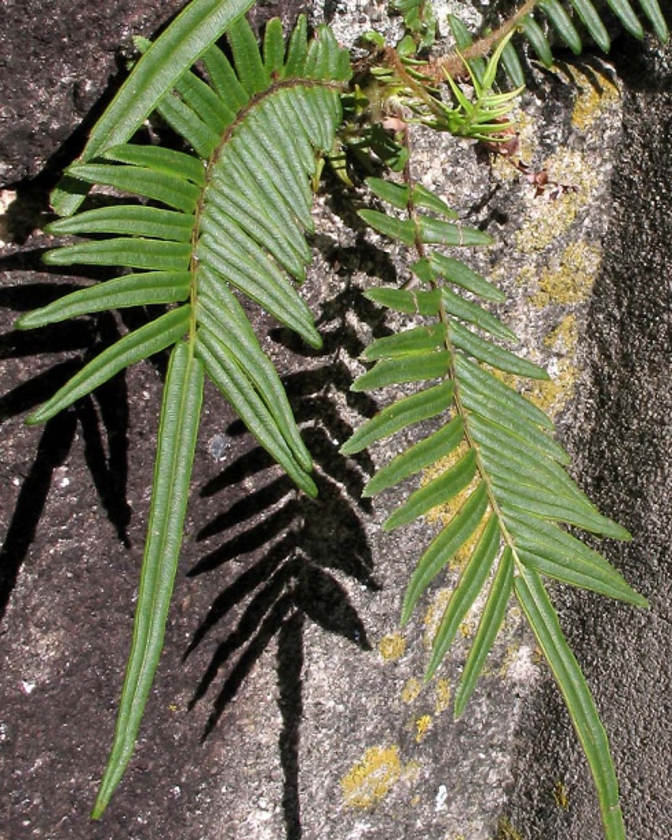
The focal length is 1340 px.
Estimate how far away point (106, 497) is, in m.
0.307
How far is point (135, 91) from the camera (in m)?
0.251
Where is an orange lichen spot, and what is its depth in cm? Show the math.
Pixel: (372, 777)
Endpoints: (347, 804), (398, 748)
Size in the image = √((398 - 347)² + (804 - 748)²) = 76 px
Real size ≈ 2.1 cm
Depth = focal length × real size / size in the image = 1340 × 2.1 / 76 = 37.0 cm
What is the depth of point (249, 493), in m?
0.328
